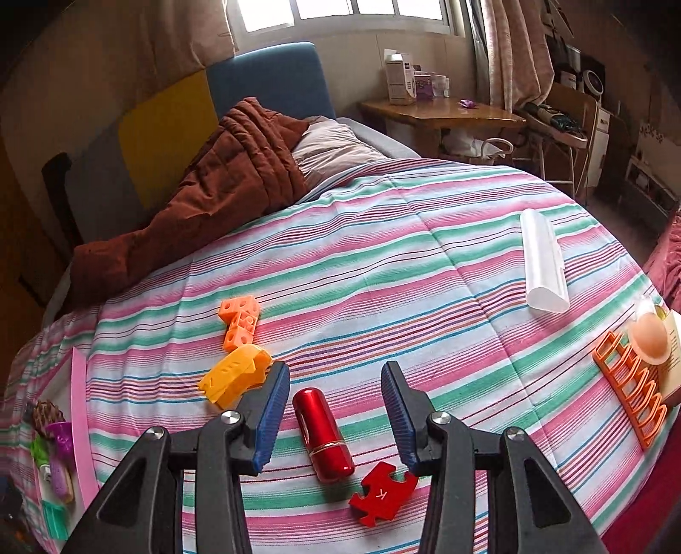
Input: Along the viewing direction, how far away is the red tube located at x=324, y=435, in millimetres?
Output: Maybe 156 millimetres.
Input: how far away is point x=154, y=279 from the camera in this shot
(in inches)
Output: It's 13.4 inches away.
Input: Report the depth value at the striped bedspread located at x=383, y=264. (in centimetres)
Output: Estimated at 27.1 centimetres.
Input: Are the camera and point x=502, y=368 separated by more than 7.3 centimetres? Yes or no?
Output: yes
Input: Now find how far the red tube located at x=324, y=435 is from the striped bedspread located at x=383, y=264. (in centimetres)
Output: About 18.0 centimetres.
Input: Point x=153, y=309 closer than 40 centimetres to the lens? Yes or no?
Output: yes
